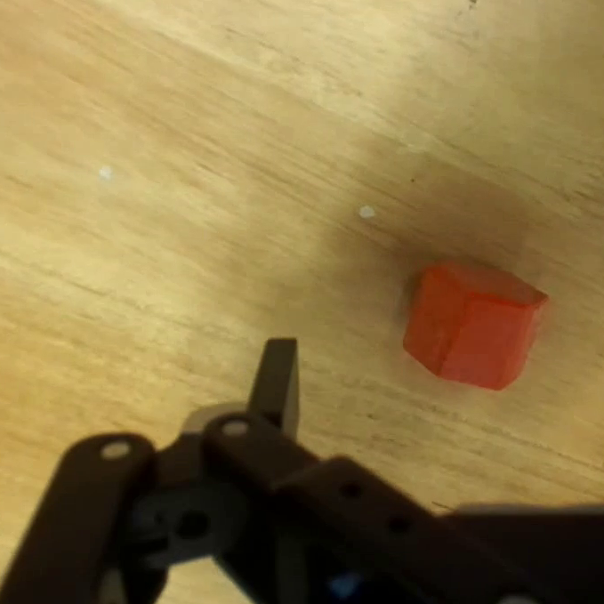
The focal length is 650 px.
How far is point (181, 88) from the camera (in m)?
0.199
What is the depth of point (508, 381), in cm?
19.4
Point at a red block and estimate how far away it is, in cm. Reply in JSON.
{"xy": [475, 330], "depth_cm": 18.5}
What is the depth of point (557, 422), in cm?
23.5
